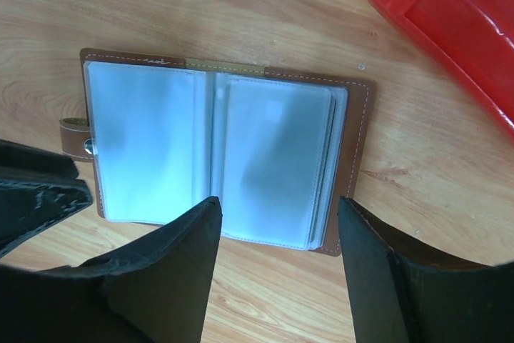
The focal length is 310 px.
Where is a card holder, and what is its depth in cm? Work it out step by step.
Location: (245, 135)
Edge pixels: (60, 123), (355, 169)
Span in the image = sqrt((355 - 60)^2 + (169 - 123)^2) = 299 px
True span ≈ 17.3 cm
Depth = focal length * true span / span in the image = 310 * 17.3 / 299 = 17.9 cm
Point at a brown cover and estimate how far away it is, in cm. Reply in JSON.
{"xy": [360, 87], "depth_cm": 15.8}
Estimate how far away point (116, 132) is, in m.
0.169
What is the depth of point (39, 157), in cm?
13.3
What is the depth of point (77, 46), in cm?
17.7
